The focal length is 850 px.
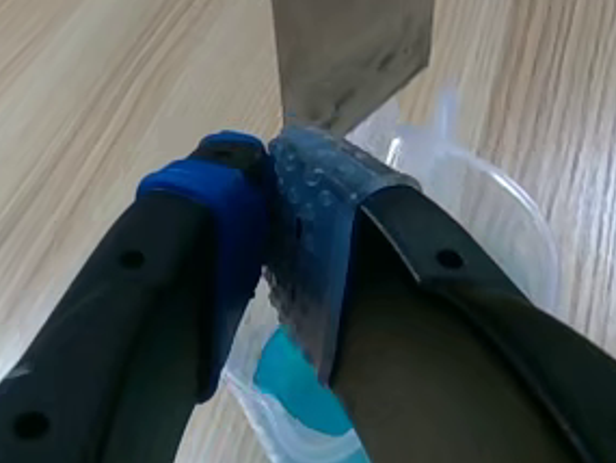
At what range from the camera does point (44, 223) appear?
368 mm

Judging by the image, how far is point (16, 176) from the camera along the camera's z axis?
0.392 meters

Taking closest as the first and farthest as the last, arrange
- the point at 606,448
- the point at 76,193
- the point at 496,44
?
the point at 606,448
the point at 76,193
the point at 496,44

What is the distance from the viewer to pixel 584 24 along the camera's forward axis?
0.410 meters

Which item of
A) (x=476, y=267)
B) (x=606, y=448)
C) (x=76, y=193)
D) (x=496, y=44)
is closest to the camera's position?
(x=606, y=448)

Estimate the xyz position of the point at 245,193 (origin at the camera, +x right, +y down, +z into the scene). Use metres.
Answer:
(-0.009, -0.005, 0.119)

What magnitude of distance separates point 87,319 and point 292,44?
7.5cm

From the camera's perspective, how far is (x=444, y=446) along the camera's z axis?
9.4 cm

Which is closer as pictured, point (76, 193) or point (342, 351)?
point (342, 351)

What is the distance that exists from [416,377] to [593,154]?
0.281 m

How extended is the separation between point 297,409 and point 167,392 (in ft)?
0.593

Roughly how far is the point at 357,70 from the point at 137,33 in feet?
1.048

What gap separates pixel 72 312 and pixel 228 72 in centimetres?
35.1

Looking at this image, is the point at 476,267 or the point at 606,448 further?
the point at 476,267

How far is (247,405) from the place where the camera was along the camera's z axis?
0.690 feet

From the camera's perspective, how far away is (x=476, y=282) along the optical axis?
9.3 centimetres

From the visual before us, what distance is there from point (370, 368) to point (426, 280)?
20 millimetres

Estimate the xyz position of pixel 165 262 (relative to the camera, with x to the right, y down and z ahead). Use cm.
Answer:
(-1.6, 0.3, 9.4)

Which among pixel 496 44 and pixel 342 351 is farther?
pixel 496 44

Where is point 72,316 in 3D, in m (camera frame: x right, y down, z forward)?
(-0.023, 0.009, 0.084)

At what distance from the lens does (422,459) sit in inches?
3.87

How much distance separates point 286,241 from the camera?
0.124 meters

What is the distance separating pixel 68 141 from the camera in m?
0.403
